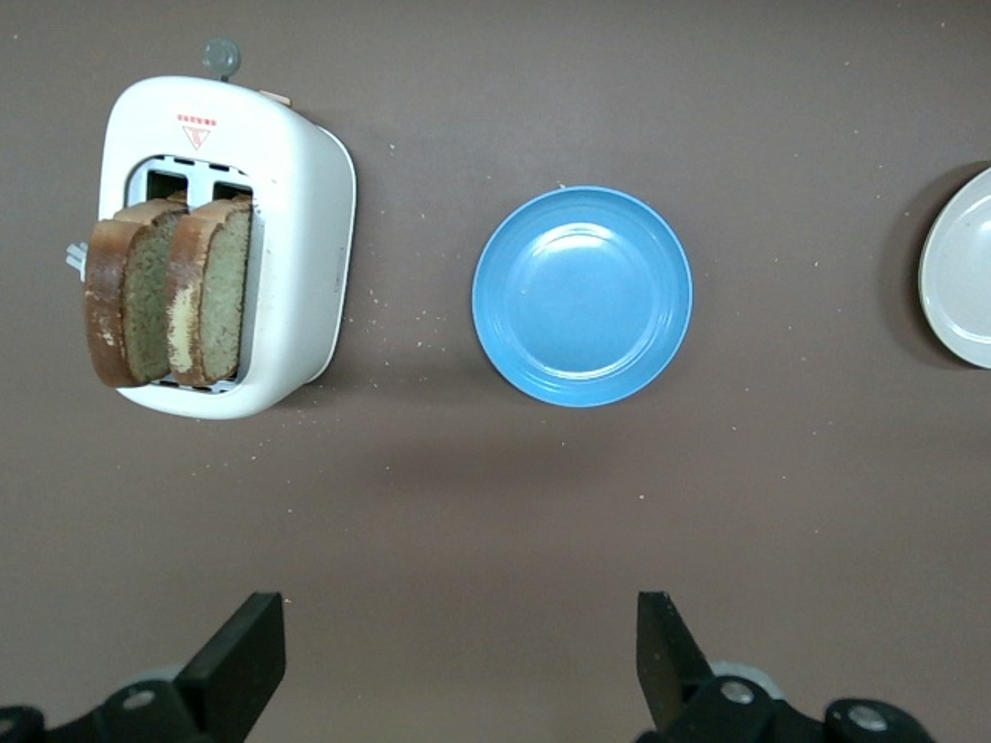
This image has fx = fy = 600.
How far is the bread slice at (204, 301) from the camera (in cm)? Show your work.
True size ~ 10.7 cm
Edges: (197, 386), (213, 202)
Size in the image = sqrt((213 - 197)**2 + (386 - 202)**2) = 185 px
Distance = focal length * true size / size in the image = 600 * 10.7 / 185 = 34.7 cm
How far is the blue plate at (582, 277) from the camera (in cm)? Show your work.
True size ~ 19.7 cm
Edges: (582, 188), (582, 406)
Size in the image = 406 - 188 = 218 px
Distance = focal length * true size / size in the image = 600 * 19.7 / 218 = 54.2 cm
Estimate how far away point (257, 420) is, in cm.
58.0
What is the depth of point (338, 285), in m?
0.518
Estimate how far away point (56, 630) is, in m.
0.620
